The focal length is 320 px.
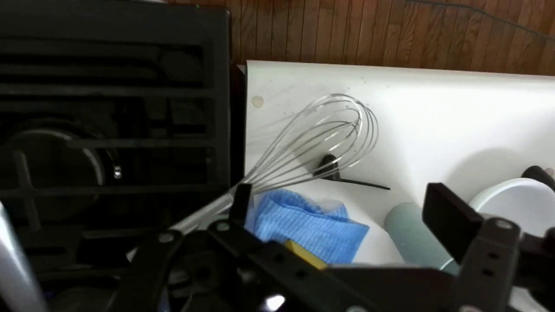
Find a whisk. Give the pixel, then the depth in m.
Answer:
(325,134), 0.379 m

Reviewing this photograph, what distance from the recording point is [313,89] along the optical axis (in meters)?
0.36

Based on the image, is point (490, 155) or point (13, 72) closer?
point (13, 72)

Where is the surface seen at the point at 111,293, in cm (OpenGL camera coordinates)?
(-18.3, -14.6, -34.6)

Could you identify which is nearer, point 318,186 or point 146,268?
point 146,268

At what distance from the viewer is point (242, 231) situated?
0.11 m

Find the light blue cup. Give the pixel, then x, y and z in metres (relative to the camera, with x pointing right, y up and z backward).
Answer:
[412,235], at (0.155, -0.091, -0.374)

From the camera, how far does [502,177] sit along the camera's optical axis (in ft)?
1.43

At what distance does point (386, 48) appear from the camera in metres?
1.38

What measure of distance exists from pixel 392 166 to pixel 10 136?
1.407 ft

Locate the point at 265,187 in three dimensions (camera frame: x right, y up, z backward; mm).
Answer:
(-18, -35, -385)

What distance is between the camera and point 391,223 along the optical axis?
419mm

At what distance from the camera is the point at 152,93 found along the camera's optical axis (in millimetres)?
318

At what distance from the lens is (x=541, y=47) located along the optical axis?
146.2cm

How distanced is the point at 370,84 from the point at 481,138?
0.17 m

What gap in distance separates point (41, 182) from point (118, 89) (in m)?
0.13

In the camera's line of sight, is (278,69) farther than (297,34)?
No

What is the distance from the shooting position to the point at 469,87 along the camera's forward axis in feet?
1.27

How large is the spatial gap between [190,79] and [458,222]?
0.28m
